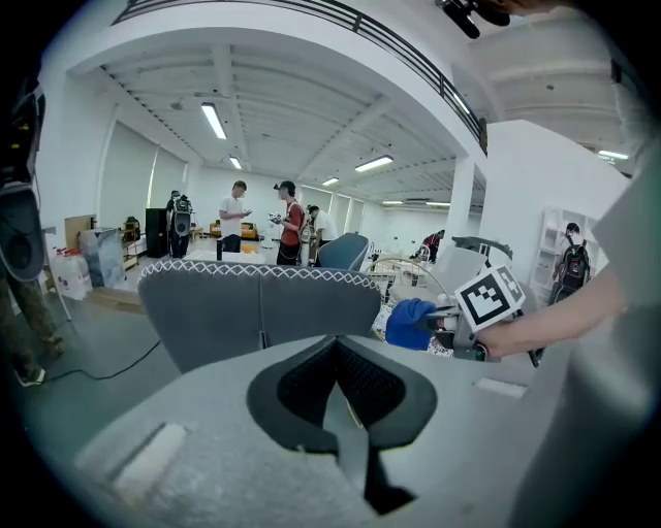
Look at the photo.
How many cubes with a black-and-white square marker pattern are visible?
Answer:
There is one cube with a black-and-white marker pattern.
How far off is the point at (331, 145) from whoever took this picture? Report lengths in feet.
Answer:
Approximately 9.1 feet
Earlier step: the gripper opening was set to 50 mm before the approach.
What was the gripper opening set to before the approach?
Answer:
50 mm
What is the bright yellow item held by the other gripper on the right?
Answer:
The item at the gripper on the right is blue, not yellow.
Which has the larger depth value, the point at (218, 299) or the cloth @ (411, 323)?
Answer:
The cloth @ (411, 323)
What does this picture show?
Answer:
A wide-angle view of a large white room with several people standing in the background, a grey chair-like seat with white zigzag stitching up front, black gripper fingers at the bottom, and an arm on the right with a second gripper by something blue.
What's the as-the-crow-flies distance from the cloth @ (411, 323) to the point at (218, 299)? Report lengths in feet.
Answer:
Approximately 1.0 feet
